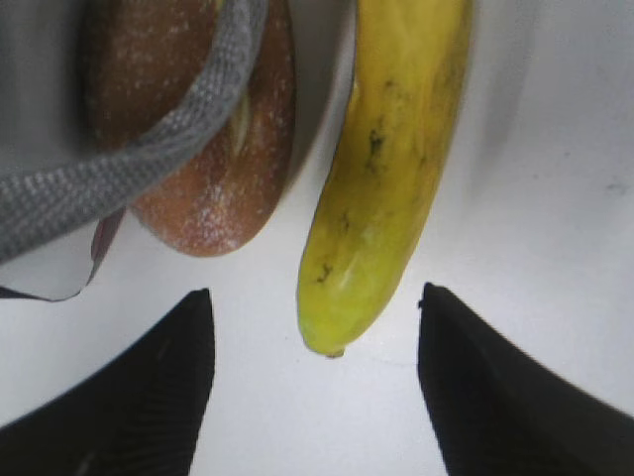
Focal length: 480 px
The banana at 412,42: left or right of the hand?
right
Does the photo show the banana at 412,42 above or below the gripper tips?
above
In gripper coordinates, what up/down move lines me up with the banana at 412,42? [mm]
61 mm up
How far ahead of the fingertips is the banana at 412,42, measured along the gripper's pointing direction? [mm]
62 mm
